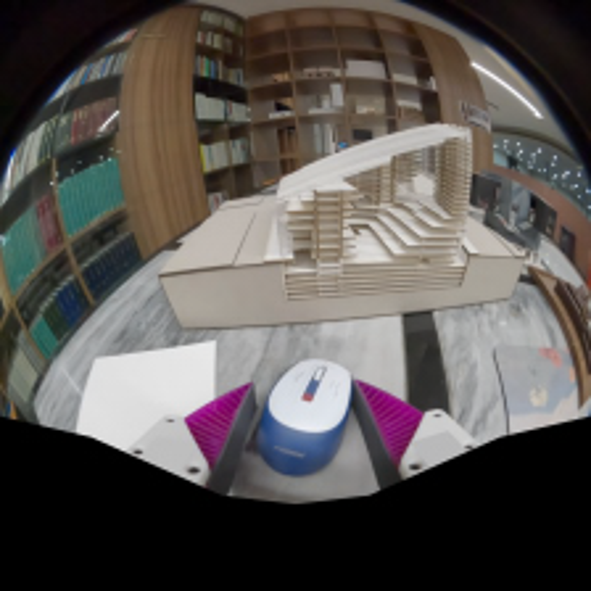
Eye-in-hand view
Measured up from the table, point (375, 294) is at 4 centimetres.
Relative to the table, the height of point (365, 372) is 0 centimetres.
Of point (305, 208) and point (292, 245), point (305, 208) is higher.
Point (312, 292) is 5 centimetres above the table.
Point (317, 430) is 6 centimetres above the table.
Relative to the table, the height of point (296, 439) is 6 centimetres.
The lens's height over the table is 19 centimetres.
